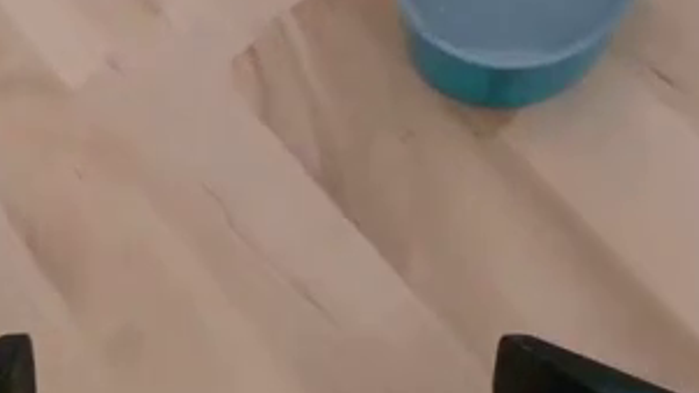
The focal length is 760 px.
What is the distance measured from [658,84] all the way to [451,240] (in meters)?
0.076

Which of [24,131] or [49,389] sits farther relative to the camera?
[24,131]

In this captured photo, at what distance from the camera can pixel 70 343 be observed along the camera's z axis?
0.244 m

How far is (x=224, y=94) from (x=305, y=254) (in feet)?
0.208

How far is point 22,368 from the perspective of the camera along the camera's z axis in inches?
3.59

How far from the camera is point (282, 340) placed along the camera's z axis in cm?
23.8

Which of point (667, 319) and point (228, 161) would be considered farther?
point (228, 161)

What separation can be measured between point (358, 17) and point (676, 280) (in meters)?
0.125

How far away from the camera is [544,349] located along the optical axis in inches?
4.08

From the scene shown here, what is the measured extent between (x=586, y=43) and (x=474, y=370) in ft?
0.315

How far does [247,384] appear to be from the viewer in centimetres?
23.5

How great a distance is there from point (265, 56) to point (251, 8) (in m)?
0.020

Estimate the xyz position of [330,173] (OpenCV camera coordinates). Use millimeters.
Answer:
(-7, -7, 249)

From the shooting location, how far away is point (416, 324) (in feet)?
0.773

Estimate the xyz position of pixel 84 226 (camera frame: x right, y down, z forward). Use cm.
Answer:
(-9.3, 1.0, 25.3)

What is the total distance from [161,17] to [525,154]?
133 mm

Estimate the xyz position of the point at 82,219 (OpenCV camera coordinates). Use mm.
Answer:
(-94, 8, 254)

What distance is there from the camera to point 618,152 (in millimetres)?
242

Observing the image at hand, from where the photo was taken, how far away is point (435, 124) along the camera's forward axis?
0.819 ft

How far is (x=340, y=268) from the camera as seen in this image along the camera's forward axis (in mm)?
242

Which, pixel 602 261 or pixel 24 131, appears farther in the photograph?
pixel 24 131
